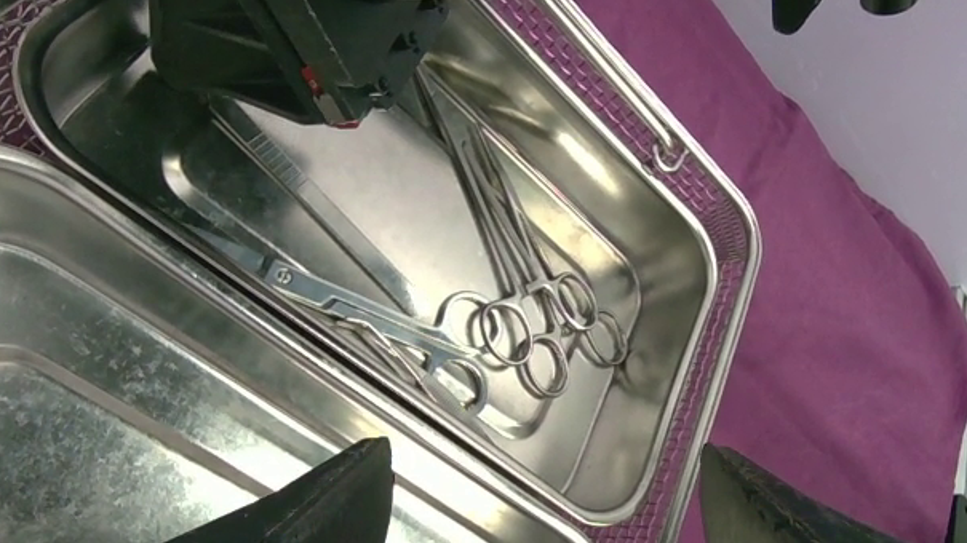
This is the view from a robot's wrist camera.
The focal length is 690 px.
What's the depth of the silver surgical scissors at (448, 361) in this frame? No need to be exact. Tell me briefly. 0.28 meters.
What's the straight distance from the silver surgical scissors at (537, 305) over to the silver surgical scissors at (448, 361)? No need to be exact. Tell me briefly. About 0.06 meters, straight-line.
